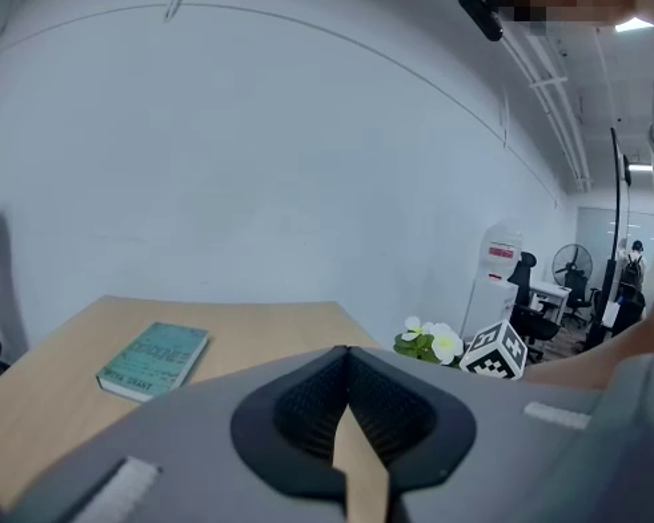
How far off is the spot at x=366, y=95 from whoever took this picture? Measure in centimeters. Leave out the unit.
80.8

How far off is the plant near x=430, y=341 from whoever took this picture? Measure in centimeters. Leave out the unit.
27.5

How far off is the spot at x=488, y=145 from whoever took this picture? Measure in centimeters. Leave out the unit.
119.4

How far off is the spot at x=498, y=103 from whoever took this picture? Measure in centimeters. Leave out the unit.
118.4

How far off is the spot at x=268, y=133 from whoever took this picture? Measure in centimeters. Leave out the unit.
71.7

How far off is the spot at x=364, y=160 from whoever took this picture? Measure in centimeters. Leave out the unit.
87.6

